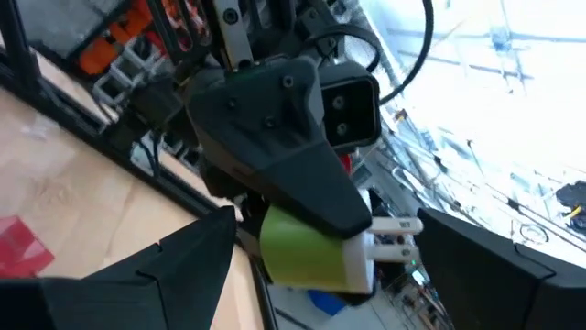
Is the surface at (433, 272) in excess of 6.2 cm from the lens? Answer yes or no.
yes
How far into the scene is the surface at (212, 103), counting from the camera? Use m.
Somewhere near 0.114 m.
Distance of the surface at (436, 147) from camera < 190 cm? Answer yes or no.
no
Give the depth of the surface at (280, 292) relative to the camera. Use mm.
2722 mm or so.
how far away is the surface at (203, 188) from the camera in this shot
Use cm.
Close to 70.2 cm.
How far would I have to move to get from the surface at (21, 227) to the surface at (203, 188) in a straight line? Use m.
Straight line: 0.434 m.
